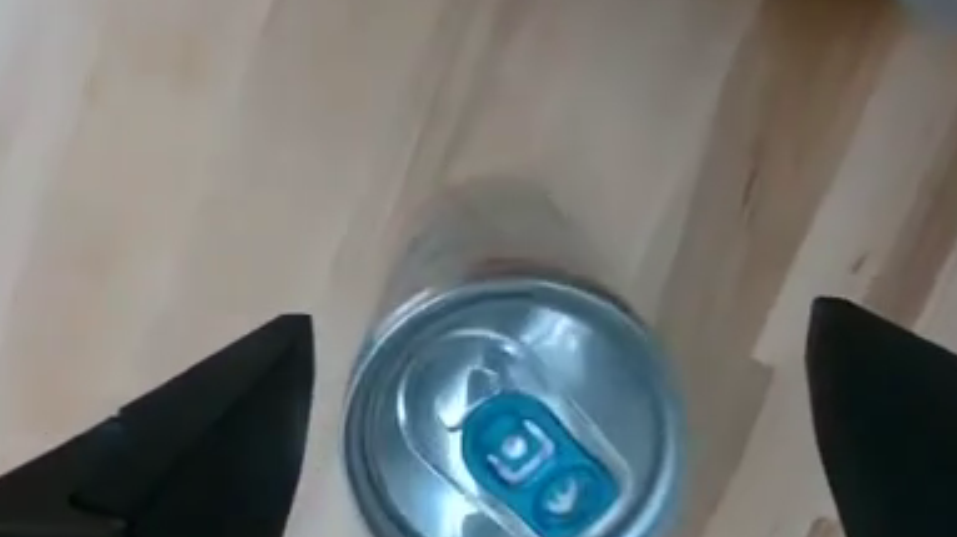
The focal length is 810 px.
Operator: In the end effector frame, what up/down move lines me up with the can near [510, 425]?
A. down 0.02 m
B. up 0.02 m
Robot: A. down 0.02 m
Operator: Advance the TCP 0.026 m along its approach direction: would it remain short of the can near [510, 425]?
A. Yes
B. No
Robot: B. No
